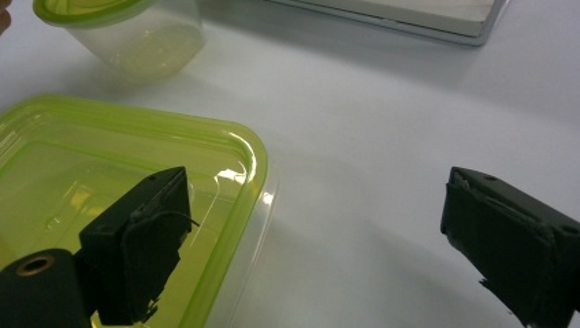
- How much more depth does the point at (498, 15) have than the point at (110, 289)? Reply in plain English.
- In this image, the point at (498, 15) is behind the point at (110, 289) by roughly 126 mm.
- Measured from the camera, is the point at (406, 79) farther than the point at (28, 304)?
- Yes
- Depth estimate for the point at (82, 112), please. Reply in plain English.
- In this image, the depth of the point at (82, 112) is roughly 200 mm.
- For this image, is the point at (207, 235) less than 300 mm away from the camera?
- Yes
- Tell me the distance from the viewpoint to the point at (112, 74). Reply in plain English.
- The point at (112, 74) lies at roughly 241 mm from the camera.
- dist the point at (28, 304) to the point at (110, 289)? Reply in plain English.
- The vector from the point at (28, 304) to the point at (110, 289) has a length of 14 mm.
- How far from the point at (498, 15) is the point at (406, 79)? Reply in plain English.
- The 3D distance between the point at (406, 79) and the point at (498, 15) comes to 78 mm.
